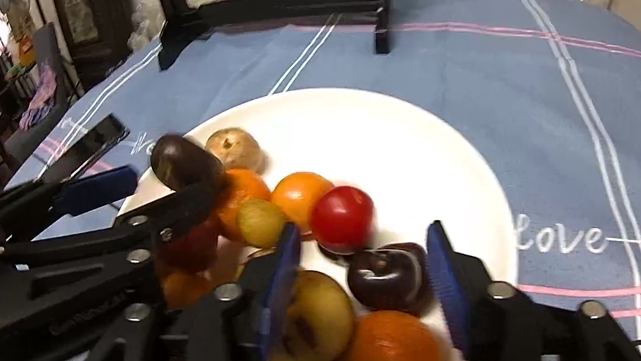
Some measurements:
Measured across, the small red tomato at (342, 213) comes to three centimetres.
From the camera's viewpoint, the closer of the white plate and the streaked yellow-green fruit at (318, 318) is the streaked yellow-green fruit.
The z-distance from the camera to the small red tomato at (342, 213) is fifteen centimetres.
